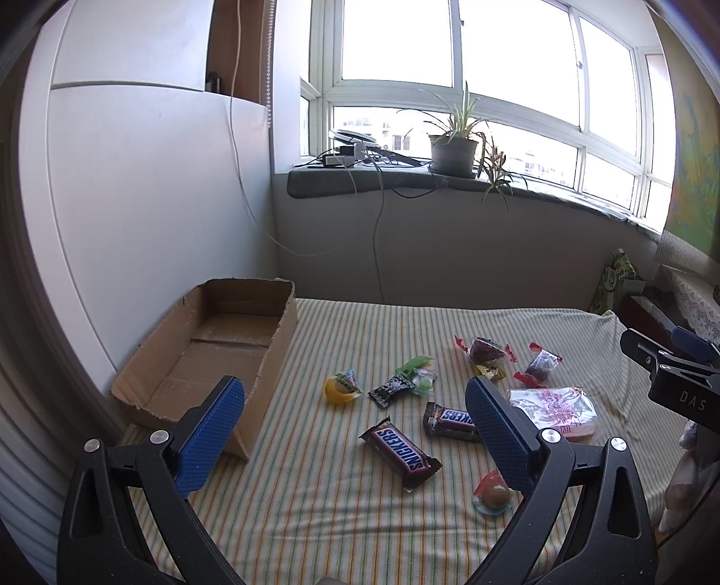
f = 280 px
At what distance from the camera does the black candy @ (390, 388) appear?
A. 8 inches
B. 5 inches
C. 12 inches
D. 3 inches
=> C. 12 inches
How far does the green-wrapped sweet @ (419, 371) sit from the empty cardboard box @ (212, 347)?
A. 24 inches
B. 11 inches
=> B. 11 inches
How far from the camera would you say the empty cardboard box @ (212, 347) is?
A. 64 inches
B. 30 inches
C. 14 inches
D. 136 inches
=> C. 14 inches
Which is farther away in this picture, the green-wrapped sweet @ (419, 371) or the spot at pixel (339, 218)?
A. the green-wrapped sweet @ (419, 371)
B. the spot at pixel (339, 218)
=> B. the spot at pixel (339, 218)
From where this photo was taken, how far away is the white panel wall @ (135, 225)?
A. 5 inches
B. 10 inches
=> B. 10 inches
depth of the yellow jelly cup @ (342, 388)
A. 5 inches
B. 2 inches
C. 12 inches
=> C. 12 inches
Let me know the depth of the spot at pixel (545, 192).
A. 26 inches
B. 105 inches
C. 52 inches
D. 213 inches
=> A. 26 inches
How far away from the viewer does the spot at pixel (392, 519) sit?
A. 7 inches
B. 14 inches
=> A. 7 inches
